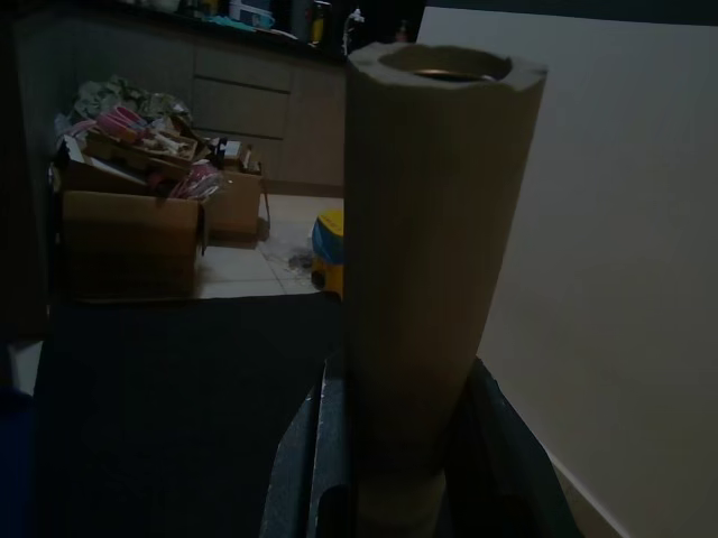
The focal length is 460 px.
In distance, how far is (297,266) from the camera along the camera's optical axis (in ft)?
5.739

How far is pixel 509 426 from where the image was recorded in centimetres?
7.2

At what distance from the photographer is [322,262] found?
1.612 metres

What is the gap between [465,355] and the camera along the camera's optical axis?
74 millimetres

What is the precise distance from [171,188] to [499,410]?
1410 mm

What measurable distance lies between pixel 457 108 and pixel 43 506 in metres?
1.015

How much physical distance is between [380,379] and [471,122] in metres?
0.047

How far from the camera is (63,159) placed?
1226mm

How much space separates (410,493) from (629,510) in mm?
1030

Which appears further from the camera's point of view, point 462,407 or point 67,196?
point 67,196

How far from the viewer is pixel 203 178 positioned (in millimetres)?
1409

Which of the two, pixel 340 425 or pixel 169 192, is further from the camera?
pixel 169 192

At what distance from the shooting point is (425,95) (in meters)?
0.079

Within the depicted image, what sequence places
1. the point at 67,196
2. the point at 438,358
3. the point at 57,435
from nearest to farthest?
the point at 438,358 → the point at 57,435 → the point at 67,196

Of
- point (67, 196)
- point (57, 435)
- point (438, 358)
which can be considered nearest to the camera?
point (438, 358)

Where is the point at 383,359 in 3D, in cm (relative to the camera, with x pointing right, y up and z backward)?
(0.4, -1.5, -7.2)

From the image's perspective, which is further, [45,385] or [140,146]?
[140,146]

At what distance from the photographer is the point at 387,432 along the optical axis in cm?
8.1

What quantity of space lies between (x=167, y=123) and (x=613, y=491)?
1.773 m

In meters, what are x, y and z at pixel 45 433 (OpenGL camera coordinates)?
(-0.620, -0.337, -0.897)

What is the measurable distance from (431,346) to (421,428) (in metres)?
0.020

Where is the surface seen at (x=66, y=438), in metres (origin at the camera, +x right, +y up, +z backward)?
(-0.577, -0.348, -0.896)

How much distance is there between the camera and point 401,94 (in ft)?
0.264
